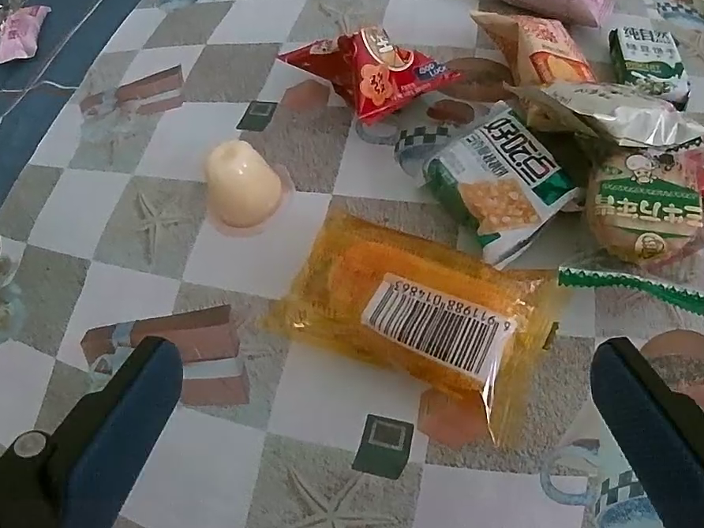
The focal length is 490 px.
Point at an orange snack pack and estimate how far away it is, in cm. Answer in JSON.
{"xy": [417, 308], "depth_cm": 16.9}
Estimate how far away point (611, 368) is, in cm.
9.0
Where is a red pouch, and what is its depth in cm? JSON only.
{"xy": [378, 75], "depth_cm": 23.8}
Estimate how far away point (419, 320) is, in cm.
16.7
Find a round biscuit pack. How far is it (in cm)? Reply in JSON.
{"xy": [642, 213], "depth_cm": 17.5}
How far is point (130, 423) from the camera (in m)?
0.074
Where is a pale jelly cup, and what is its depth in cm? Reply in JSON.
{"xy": [244, 185], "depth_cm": 22.9}
